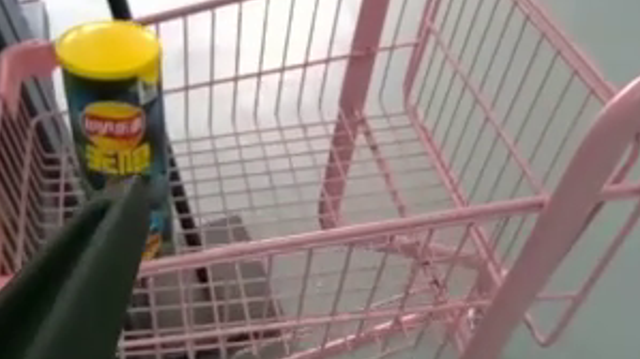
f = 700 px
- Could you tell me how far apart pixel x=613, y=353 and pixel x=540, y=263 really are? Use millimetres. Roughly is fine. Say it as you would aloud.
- Eight hundred seventy millimetres
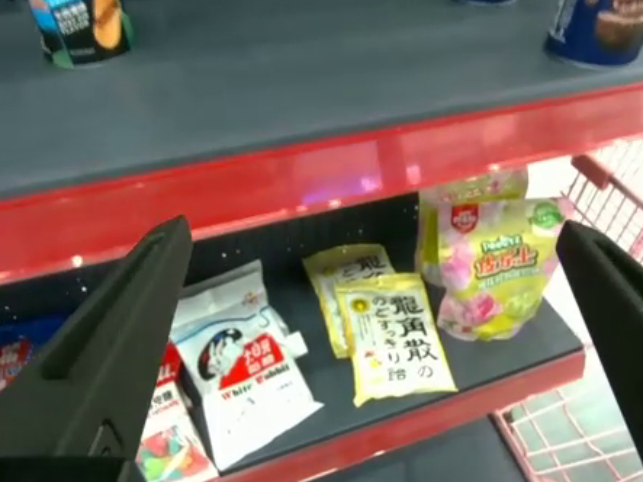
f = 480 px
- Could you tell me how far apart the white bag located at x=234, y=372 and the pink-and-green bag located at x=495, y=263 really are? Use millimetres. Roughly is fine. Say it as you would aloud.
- Three hundred forty-eight millimetres
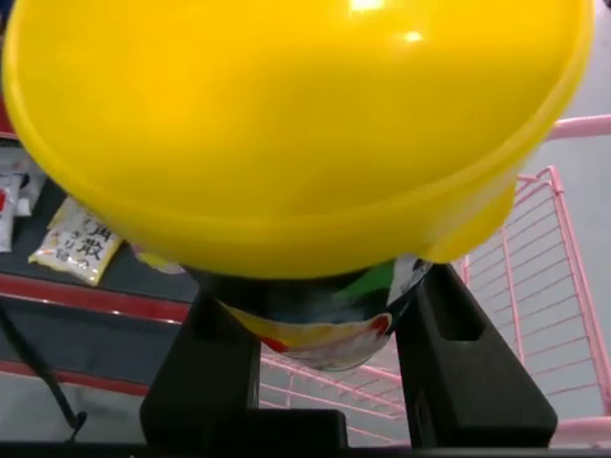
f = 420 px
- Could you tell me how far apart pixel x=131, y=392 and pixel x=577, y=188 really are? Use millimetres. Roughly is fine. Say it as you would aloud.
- One thousand eight hundred nineteen millimetres
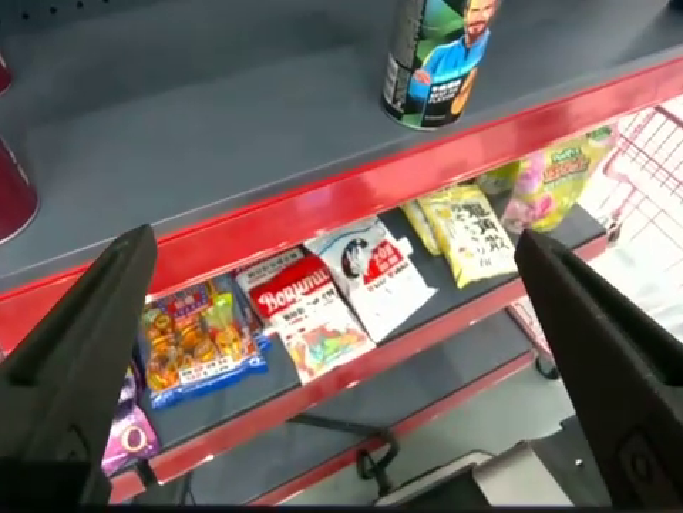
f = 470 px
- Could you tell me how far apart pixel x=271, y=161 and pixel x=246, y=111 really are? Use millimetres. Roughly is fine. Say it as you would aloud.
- Sixty-two millimetres
